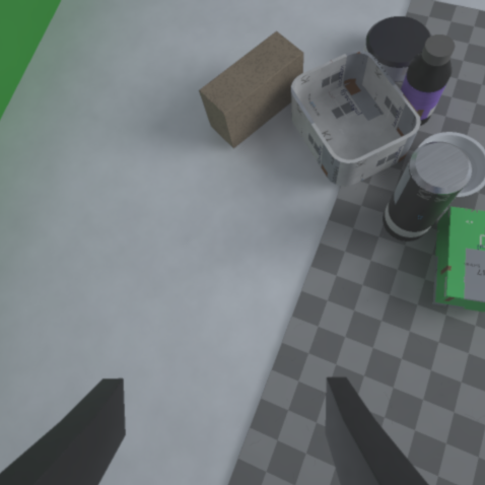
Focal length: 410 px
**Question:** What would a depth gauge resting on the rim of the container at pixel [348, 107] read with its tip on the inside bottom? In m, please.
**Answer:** 0.052 m.

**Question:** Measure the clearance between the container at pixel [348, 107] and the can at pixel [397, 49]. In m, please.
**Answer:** 0.018 m.

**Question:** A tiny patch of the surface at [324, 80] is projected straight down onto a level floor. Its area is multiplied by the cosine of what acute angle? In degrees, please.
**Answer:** 90°.

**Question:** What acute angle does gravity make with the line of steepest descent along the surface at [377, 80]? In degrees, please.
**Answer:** 0°.

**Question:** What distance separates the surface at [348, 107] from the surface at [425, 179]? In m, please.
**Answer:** 0.223 m.

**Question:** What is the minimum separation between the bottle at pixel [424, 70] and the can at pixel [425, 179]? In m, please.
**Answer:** 0.106 m.

